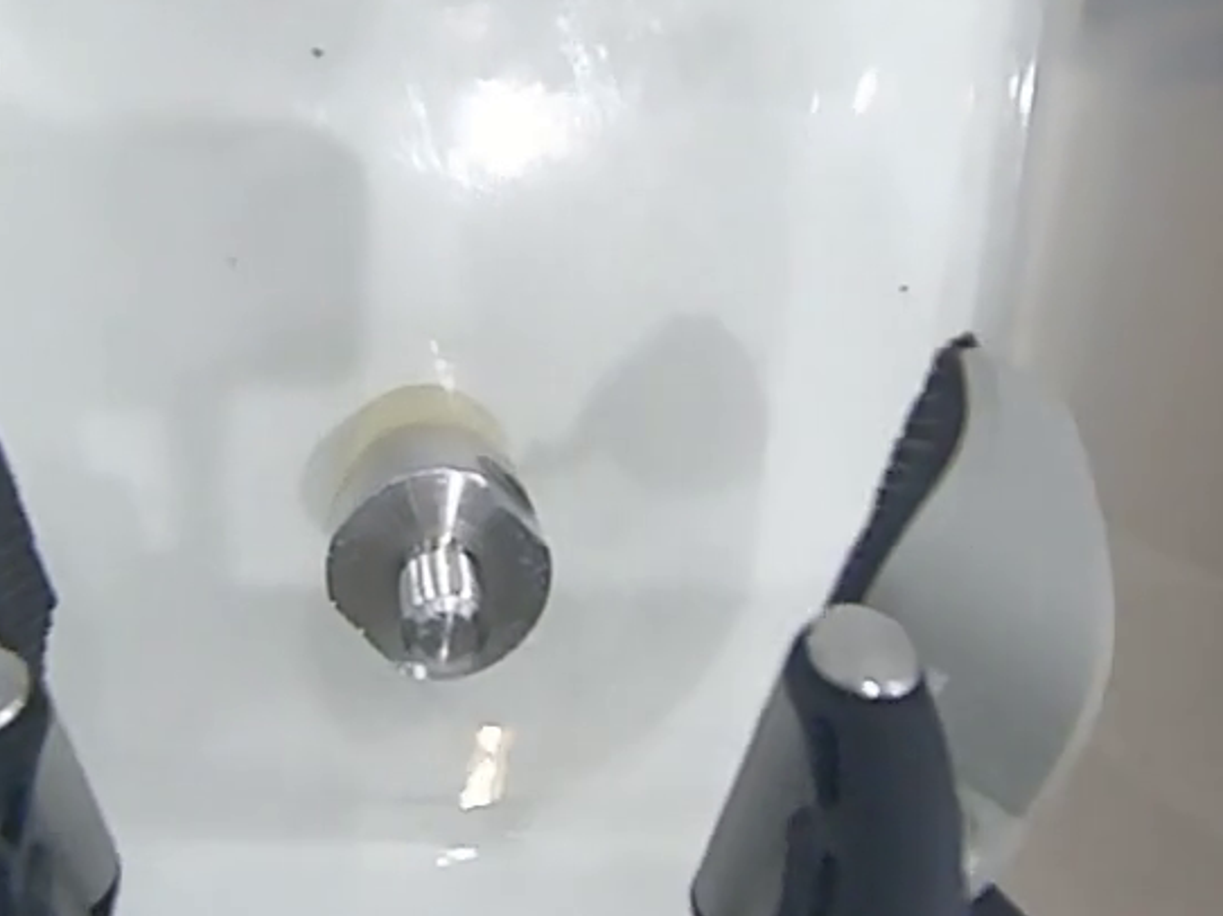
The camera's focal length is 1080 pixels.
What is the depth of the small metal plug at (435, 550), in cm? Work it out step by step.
Physical span ≈ 2.4 cm
Opposite edges: (354, 624), (515, 479)
Apparent span = √((515 − 354)² + (624 − 479)²) = 217 px
Depth = focal length × physical span ÷ apparent span = 1080 × 2.4 ÷ 217 = 11.9 cm
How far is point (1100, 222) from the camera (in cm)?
14.7
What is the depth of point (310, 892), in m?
0.180
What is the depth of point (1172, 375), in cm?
13.3
